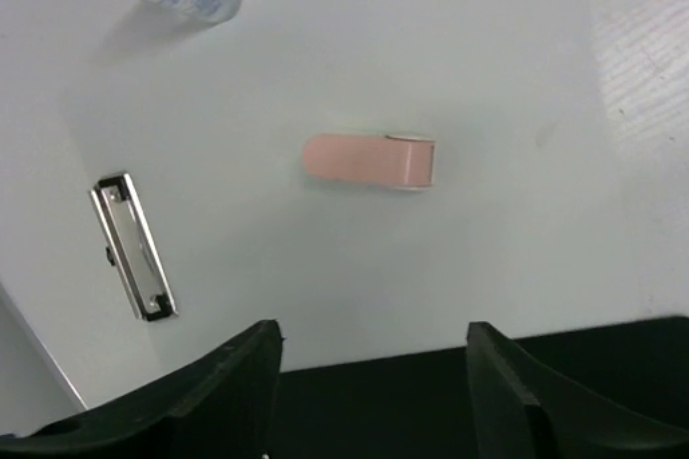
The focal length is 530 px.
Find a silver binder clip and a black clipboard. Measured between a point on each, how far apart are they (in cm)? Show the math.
Silver binder clip: pixel (131, 245), depth ≈ 33.6 cm
Black clipboard: pixel (416, 455), depth ≈ 33.1 cm
Offset in the image plane ≈ 22.7 cm
Depth offset = 33.6 - 33.1 = 0.5 cm
Straight-line distance = sqrt(offset in the image plane^2 + depth offset^2) = sqrt(22.7^2 + 0.5^2) = 22.7 cm
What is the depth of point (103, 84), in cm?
31.3
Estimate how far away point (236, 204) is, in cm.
31.3
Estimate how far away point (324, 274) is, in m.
0.313
